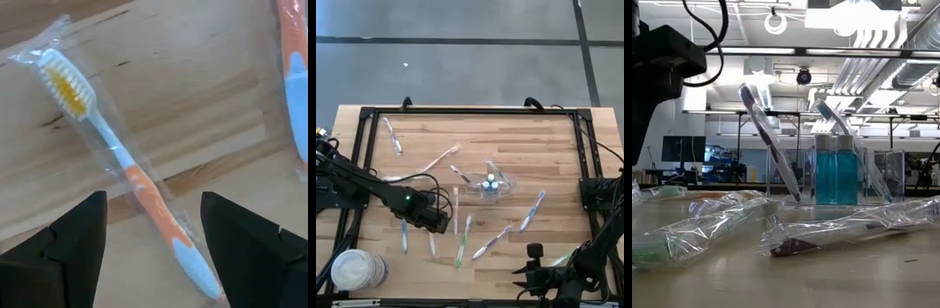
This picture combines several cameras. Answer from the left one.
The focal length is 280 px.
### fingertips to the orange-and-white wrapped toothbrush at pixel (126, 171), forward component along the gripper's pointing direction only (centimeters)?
4.8 cm

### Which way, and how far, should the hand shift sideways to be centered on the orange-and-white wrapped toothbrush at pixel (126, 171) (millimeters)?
11 mm left

